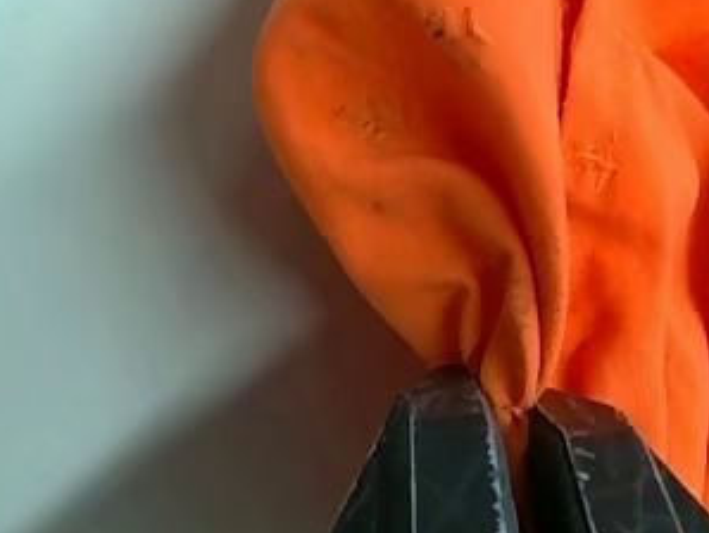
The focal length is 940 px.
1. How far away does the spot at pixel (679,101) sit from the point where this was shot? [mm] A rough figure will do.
120
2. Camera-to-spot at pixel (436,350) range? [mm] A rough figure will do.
91
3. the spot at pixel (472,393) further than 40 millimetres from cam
Yes
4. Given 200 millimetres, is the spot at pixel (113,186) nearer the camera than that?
Yes
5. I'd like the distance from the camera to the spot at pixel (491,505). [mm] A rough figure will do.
68
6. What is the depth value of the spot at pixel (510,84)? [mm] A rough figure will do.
84
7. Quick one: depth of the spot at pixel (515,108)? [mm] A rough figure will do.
84
